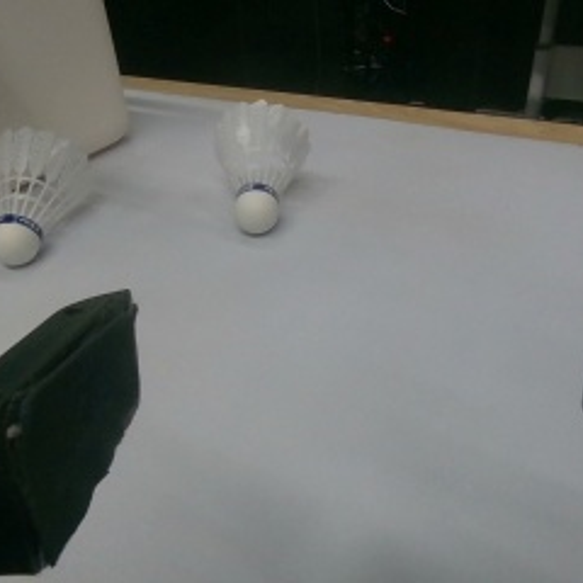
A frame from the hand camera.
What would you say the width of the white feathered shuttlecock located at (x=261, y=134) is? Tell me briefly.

My estimate is 5.2 centimetres.

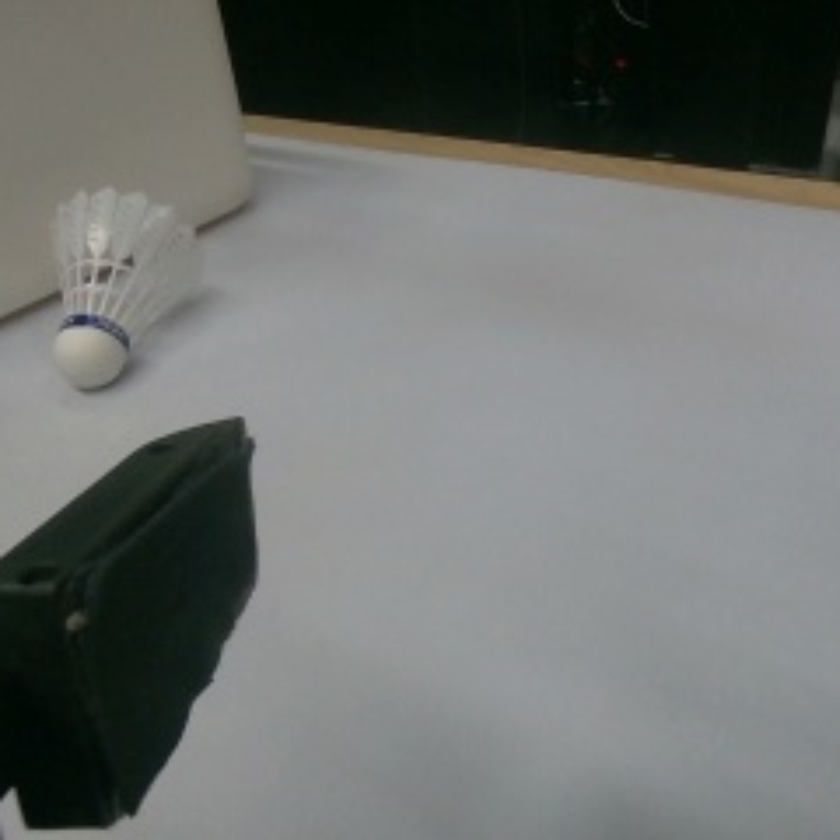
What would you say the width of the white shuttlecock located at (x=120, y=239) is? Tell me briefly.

My estimate is 5.1 centimetres.

